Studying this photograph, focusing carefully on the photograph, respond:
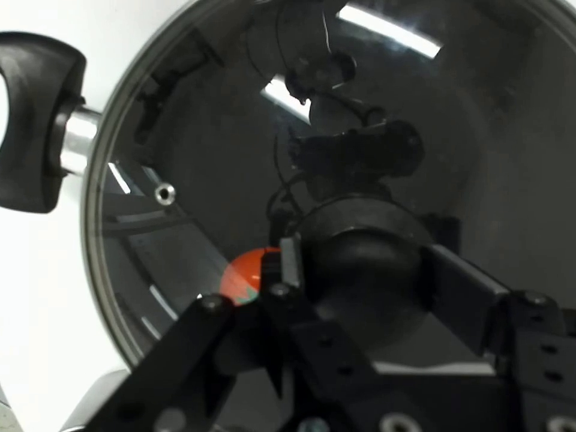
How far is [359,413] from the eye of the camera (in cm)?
7.5

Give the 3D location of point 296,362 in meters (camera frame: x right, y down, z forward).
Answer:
(0.002, 0.033, 0.099)

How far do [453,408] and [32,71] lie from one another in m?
0.198

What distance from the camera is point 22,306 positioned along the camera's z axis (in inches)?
13.42

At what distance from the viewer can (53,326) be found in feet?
1.129

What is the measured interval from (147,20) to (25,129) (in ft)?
0.422

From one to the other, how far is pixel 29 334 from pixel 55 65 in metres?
0.250

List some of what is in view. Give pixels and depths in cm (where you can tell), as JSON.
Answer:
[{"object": "tomato", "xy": [240, 276]}, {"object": "dark lid knob", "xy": [360, 254], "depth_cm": 15.4}]

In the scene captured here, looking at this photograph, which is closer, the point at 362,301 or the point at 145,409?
the point at 145,409

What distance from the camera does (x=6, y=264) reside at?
0.332 meters

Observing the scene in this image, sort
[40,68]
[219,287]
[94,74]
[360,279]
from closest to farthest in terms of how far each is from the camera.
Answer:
[360,279] < [40,68] < [219,287] < [94,74]

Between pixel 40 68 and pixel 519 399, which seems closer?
pixel 519 399

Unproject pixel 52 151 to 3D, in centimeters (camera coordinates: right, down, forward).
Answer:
(-10.7, -2.9, 19.8)

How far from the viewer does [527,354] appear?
95 millimetres

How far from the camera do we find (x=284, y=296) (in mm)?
123

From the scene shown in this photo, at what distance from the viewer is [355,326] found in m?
0.154

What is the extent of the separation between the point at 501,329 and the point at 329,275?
6.2cm

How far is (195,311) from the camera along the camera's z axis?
114mm
